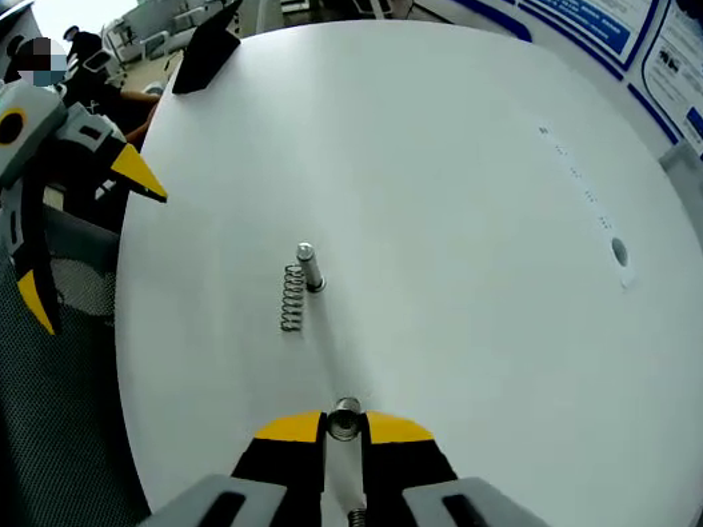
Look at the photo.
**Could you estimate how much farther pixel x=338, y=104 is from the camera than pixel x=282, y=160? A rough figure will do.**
Pixel x=338, y=104 is farther by 4cm.

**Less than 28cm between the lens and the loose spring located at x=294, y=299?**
yep

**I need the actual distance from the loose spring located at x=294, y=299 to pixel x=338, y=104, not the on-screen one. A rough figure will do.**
25cm

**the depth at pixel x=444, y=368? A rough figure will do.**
Its depth is about 19cm.

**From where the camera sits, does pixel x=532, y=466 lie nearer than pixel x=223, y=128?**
yep

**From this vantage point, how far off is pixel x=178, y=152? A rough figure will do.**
Approximately 29cm.

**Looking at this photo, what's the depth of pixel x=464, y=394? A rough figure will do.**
19cm.

